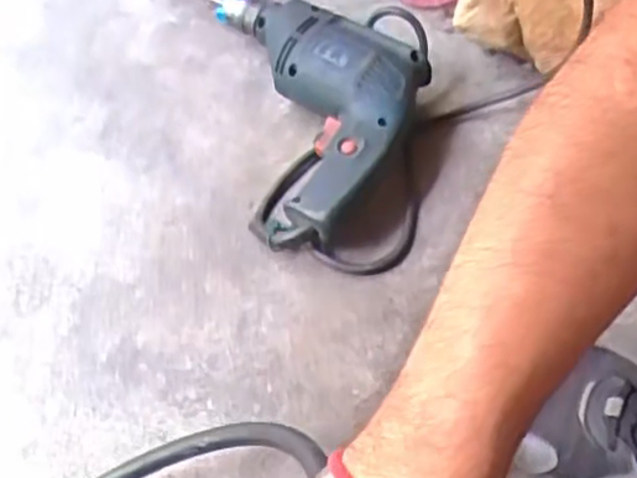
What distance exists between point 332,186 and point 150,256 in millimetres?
154

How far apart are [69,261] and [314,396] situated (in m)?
0.227

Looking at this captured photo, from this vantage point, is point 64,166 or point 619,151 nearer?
point 619,151

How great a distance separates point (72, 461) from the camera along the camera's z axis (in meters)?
0.561

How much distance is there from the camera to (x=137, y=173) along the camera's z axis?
0.699 m

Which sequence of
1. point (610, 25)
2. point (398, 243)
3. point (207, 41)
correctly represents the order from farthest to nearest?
point (207, 41)
point (398, 243)
point (610, 25)

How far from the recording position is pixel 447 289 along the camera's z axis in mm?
307

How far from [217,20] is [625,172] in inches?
22.44

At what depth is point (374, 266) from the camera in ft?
2.076

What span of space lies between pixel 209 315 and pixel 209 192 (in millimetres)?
118

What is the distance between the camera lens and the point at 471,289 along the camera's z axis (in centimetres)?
29.9

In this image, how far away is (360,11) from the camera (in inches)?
33.50

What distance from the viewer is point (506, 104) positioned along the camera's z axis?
0.717m

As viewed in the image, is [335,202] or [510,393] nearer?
[510,393]

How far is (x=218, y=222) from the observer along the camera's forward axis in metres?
0.665

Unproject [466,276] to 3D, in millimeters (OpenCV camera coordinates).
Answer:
(54, 14, 303)

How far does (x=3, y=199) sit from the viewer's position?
686 mm

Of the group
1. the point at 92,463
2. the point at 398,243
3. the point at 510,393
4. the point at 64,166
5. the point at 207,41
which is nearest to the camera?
the point at 510,393

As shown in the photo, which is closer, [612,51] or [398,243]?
[612,51]

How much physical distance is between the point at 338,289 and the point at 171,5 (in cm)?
35.8

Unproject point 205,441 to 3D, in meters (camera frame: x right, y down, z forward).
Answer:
(-0.068, 0.122, 0.500)

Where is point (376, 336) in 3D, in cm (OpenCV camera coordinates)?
(4.3, 7.1, 60.5)

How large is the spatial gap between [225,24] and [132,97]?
115mm
